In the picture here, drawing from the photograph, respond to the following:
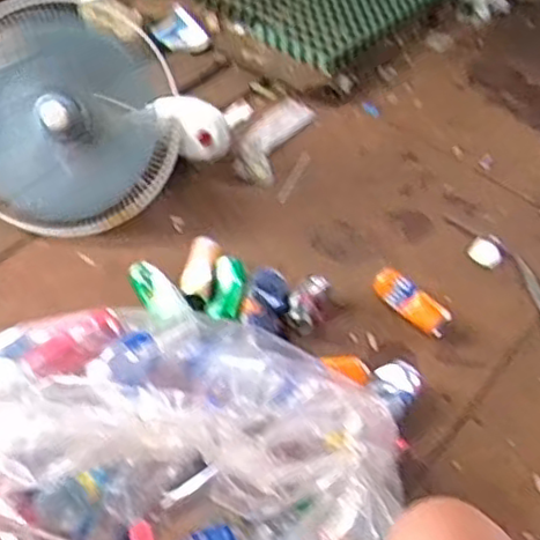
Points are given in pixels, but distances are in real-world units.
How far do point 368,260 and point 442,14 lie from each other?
2.816 ft

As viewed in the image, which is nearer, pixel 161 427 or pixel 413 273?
pixel 161 427

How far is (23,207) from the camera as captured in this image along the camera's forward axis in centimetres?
143.1

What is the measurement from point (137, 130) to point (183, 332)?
49.2 cm

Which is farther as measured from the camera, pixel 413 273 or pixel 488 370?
pixel 413 273

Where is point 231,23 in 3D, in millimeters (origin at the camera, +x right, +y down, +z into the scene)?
(-95, -612, 1866)

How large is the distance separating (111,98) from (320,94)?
0.543m

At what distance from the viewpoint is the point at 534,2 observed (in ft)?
6.736

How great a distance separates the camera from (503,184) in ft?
5.374

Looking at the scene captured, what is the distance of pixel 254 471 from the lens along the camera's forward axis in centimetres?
85.2

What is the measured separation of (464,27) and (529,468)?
1258mm

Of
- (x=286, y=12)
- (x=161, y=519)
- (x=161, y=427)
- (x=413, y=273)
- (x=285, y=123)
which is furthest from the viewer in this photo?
(x=286, y=12)

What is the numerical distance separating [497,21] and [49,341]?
5.181 ft

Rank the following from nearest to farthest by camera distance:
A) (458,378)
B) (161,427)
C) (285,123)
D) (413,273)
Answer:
(161,427), (458,378), (413,273), (285,123)

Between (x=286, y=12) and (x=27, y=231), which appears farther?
(x=286, y=12)

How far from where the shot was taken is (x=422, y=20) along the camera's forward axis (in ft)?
6.396

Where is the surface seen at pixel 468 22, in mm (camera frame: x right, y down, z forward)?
(545, -678, 2069)

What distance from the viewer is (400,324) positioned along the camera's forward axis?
138.6 centimetres

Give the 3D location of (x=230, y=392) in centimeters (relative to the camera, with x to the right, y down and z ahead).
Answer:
(-5.6, 17.3, 106.7)

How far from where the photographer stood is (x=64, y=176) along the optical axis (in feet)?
4.588

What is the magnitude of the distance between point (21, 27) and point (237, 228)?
1.860ft

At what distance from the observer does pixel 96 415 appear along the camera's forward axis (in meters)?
0.873

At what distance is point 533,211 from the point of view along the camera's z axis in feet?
5.228
